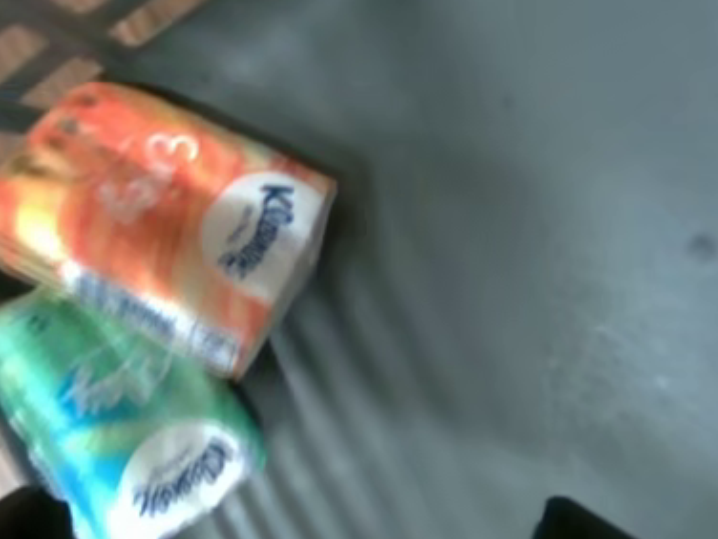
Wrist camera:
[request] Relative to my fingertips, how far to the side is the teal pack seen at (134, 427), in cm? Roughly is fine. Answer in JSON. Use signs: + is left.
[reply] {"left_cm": 4}
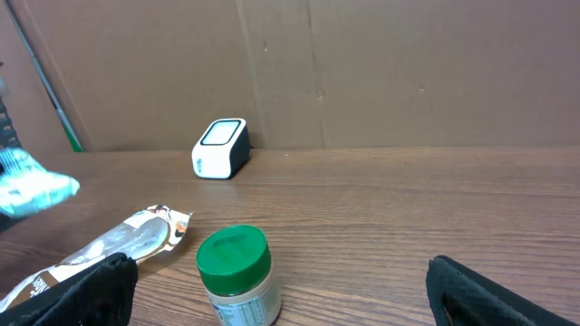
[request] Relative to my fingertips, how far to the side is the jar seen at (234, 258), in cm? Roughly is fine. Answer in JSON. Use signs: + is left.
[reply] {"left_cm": 5}
